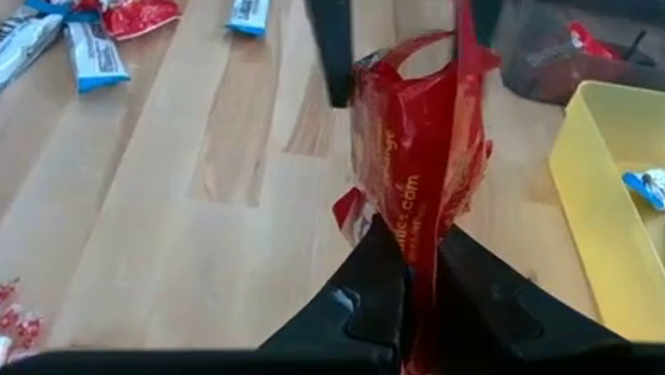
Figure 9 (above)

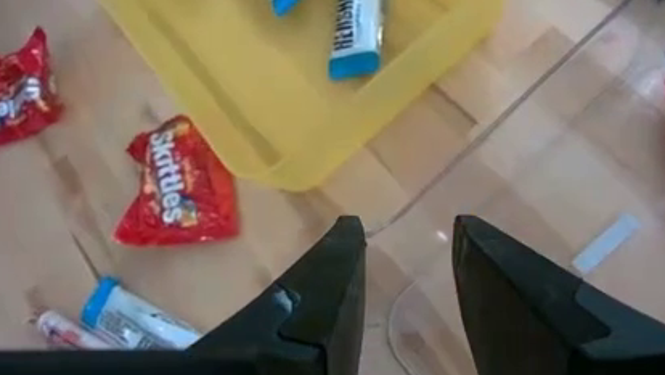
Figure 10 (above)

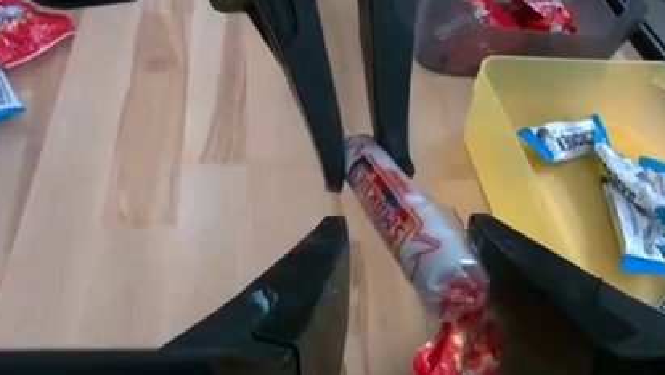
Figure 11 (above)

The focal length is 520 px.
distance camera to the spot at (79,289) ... 11.6 in
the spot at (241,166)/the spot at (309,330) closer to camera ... The spot at (309,330)
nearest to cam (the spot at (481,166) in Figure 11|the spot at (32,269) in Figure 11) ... The spot at (32,269) in Figure 11
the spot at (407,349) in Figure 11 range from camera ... 11.6 in
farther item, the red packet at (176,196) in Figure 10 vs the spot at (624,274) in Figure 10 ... The red packet at (176,196) in Figure 10
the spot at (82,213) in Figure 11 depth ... 12.7 in
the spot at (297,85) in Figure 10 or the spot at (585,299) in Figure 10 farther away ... The spot at (297,85) in Figure 10
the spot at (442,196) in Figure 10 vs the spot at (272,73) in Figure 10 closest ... The spot at (442,196) in Figure 10
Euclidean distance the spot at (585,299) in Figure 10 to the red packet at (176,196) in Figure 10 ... 10.9 in
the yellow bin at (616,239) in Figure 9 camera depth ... 11.6 in
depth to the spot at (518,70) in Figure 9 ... 16.8 in
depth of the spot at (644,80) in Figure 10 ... 10.7 in
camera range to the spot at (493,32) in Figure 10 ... 12.0 in
